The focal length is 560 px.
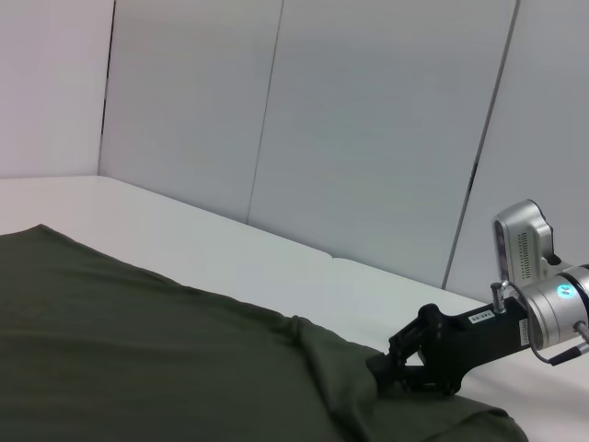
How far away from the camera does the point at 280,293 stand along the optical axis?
28.93 inches

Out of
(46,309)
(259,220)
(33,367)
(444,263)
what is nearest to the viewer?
(33,367)

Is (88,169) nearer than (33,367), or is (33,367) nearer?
(33,367)

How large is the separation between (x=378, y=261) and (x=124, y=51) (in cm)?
65.2

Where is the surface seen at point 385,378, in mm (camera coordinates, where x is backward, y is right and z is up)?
(-522, 90, -142)

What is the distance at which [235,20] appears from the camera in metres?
0.998

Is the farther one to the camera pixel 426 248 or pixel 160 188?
pixel 160 188

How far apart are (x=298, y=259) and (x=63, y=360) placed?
0.467 meters

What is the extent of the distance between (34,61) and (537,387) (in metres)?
0.946

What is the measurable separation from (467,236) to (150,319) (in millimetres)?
498

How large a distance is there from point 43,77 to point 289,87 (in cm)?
45.3

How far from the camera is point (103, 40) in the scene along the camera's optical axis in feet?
3.652

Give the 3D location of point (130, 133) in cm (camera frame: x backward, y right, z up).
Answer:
(-114.5, -32.2, 18.7)

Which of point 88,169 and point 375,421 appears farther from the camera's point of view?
point 88,169

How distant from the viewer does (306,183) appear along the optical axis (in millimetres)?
976

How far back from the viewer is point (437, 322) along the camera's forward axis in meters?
0.506

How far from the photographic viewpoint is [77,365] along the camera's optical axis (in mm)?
478

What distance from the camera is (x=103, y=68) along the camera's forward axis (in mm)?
1132

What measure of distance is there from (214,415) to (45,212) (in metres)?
0.568

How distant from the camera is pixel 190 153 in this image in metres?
1.087

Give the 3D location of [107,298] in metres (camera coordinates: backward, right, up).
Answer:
(-0.614, -0.197, -0.081)

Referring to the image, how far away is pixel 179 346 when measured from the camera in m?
0.540

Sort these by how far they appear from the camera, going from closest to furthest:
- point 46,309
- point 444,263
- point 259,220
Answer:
point 46,309, point 444,263, point 259,220
